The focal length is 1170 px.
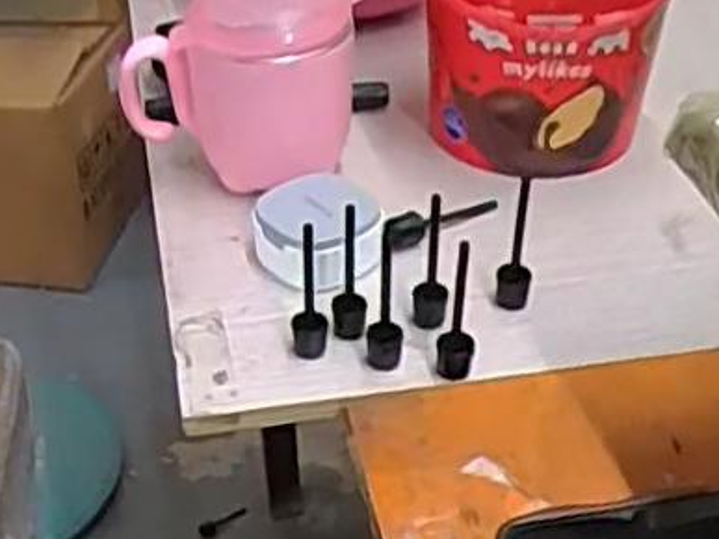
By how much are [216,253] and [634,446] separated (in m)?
0.211

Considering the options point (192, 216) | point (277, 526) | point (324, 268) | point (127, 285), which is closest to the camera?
point (324, 268)

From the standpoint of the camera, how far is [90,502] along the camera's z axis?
4.406ft

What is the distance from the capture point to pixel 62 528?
1.304 m

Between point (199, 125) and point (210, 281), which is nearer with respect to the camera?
point (210, 281)

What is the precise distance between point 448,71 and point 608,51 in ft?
0.254

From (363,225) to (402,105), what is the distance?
16.0 centimetres

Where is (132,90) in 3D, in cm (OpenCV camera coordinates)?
(-11.1, -8.8, 56.7)

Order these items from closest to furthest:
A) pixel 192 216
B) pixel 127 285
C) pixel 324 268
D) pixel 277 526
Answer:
pixel 324 268, pixel 192 216, pixel 277 526, pixel 127 285

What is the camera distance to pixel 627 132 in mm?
592

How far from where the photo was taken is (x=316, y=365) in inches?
19.18

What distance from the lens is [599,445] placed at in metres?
0.445

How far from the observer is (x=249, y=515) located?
1.354 meters

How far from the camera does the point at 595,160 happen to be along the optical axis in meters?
0.594

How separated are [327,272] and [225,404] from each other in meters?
0.084

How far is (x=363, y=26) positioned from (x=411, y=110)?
0.307 feet

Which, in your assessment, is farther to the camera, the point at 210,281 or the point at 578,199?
the point at 578,199

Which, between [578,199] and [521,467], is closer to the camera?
[521,467]

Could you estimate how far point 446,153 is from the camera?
1.989ft

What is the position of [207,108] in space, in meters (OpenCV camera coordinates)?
(-0.076, -0.080, 0.579)

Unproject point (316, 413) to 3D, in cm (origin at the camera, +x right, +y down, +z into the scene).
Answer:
(-1.7, 5.8, 47.3)

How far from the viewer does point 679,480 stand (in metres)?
0.427

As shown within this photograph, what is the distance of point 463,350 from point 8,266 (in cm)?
136.3
